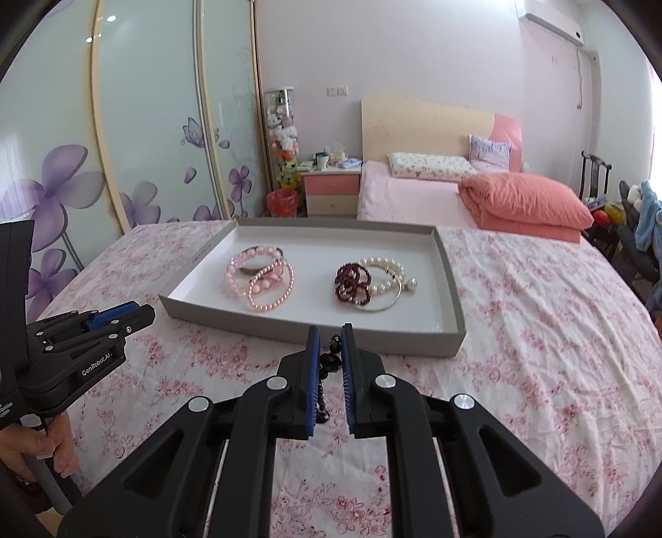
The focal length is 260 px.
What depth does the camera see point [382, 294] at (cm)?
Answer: approximately 28.6cm
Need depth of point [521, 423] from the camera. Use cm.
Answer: approximately 13.6cm
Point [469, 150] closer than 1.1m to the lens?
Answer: nope
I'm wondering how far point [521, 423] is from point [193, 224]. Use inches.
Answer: approximately 25.0in
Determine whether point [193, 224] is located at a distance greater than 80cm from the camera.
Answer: nope
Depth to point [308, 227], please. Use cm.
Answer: approximately 39.5cm
